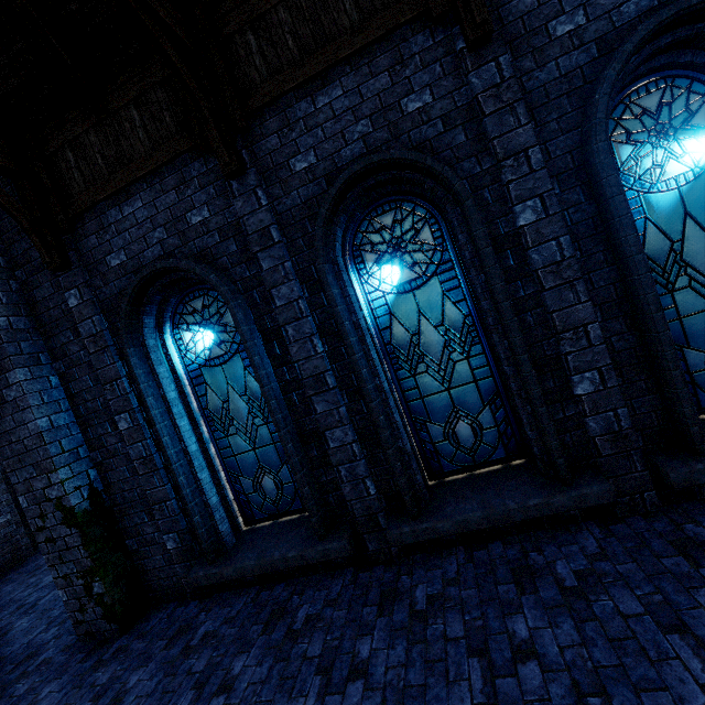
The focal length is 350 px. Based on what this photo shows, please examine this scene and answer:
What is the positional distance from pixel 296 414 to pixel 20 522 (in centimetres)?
1233

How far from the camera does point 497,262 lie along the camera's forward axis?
3775mm

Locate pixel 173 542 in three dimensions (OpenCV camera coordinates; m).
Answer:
(-2.70, 2.87, 5.32)

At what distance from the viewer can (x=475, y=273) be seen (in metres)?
3.94

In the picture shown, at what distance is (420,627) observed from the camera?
3.51 m

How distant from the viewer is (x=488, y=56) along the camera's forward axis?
143 inches

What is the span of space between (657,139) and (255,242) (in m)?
4.65

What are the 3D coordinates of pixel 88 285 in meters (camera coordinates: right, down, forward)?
(-3.82, -0.97, 5.11)

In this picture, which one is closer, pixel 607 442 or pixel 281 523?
pixel 607 442

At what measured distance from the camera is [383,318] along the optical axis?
15.3 ft

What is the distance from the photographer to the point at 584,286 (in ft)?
12.2

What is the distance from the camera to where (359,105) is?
13.2 ft

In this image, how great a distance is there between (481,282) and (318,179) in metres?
2.28

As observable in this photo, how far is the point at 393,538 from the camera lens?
4203mm

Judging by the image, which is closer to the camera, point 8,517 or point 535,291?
point 535,291

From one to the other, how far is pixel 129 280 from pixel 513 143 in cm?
514

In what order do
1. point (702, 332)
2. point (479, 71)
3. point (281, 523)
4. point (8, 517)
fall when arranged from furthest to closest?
point (8, 517)
point (281, 523)
point (702, 332)
point (479, 71)

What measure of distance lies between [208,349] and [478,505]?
4.22 metres

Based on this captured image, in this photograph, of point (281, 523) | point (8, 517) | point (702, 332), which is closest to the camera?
point (702, 332)

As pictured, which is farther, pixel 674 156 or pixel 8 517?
pixel 8 517

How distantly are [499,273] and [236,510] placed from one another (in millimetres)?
5036

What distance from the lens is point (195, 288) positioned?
521cm

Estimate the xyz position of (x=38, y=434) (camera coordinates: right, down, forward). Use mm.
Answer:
(-4503, 1175, 5047)
